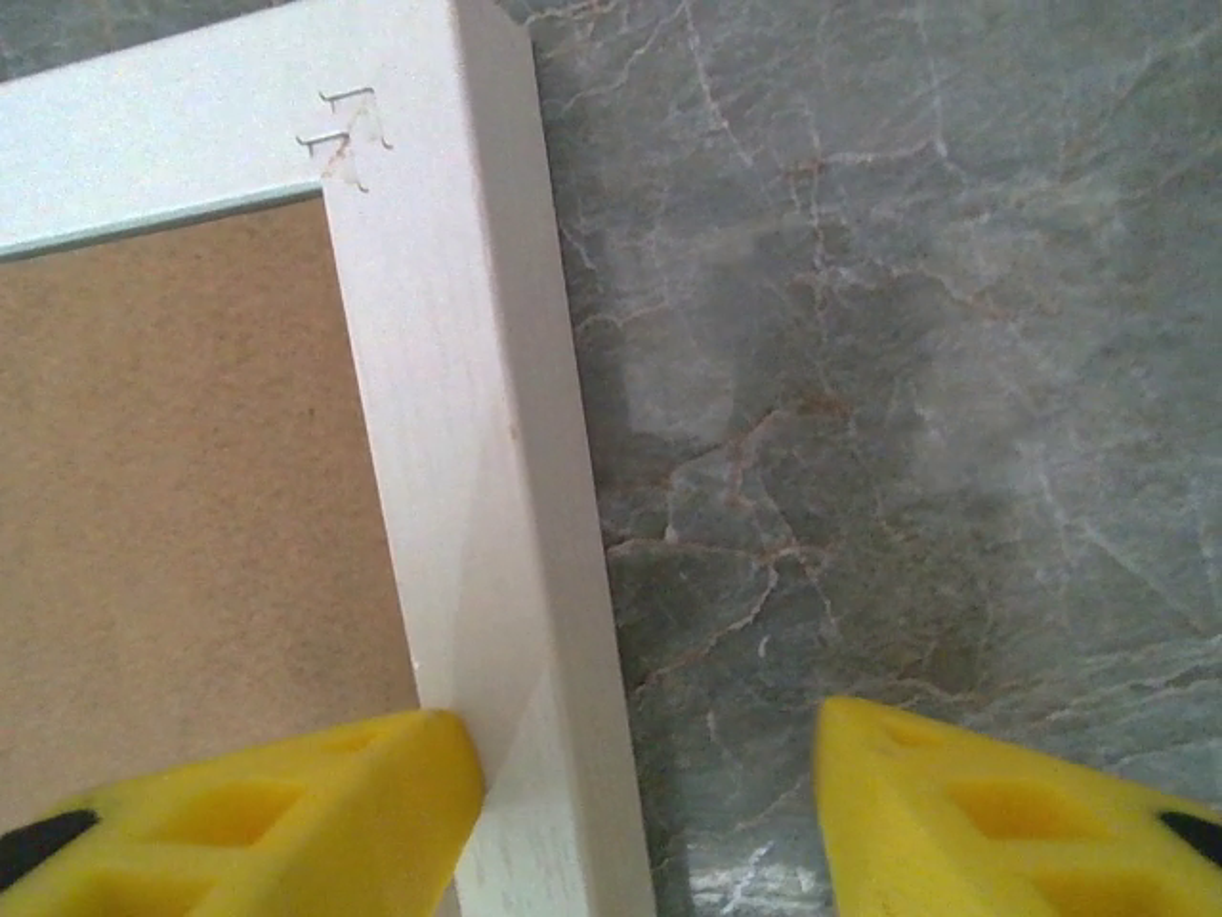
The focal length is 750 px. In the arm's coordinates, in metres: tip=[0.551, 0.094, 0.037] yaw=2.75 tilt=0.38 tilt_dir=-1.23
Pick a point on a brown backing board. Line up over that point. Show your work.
Brown backing board: at (201, 606)
Where the gripper would land: (628, 719)
Offset right in the picture ≈ -0.066 m
Offset up in the picture ≈ 0.008 m
Picture right, in the arm's axes = (cos(yaw), sin(yaw)) = (cos(2.75), sin(2.75)) = (-0.924, 0.382)
Picture up, in the arm's axes = (-sin(yaw), cos(yaw)) = (-0.382, -0.924)
Move = offset right · picture right + offset up · picture up = -0.066 · (-0.924, 0.382) + 0.008 · (-0.382, -0.924) = (0.058, -0.033) m
Target = tip + move = (0.551, 0.094) + (0.058, -0.033) = (0.609, 0.061) m
Distance to move = √(0.058² + (-0.033)²) = 0.067 m
Lined up before moving (within 0.02 m)? 0.067 ≥ 0.02, so no
